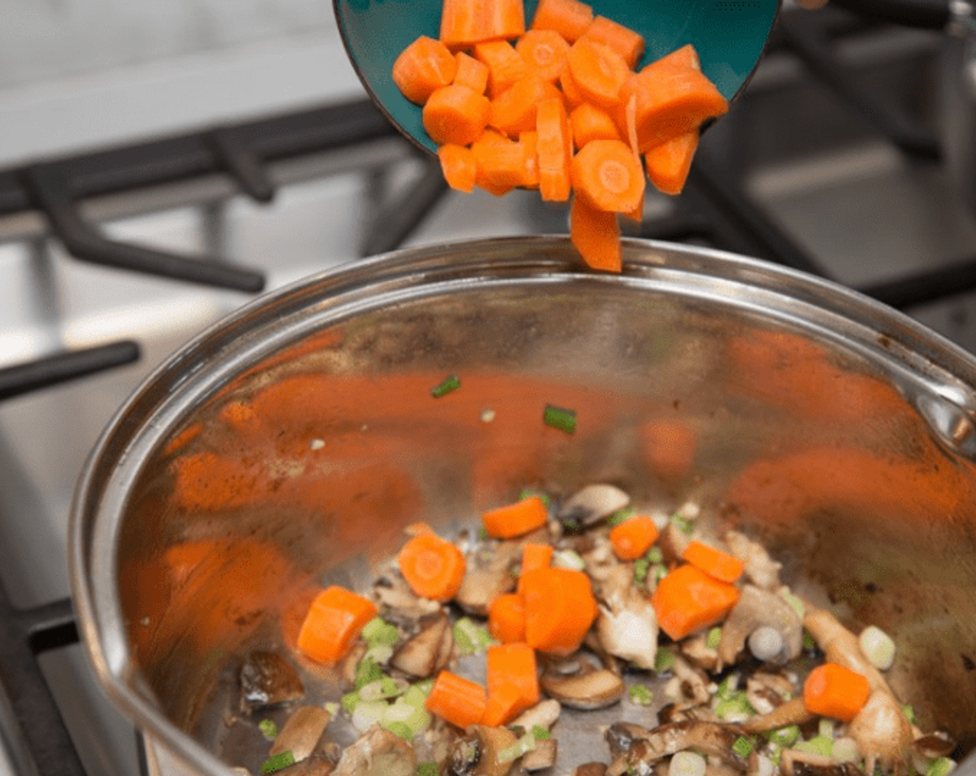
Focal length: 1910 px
Between the chopped carrot seen at [672, 102] and the sliced mushroom seen at [581, 684], the distance is 0.188 m.
The estimated width of the chopped carrot seen at [672, 102] is 0.021 m.
The span of the browned mushroom slice seen at [760, 619] from edge to edge is 0.024 m.
The distance between the lens and the browned mushroom slice seen at [760, 619] is 0.625 m.
The sliced mushroom seen at [581, 684] is approximately 0.016 m in width.
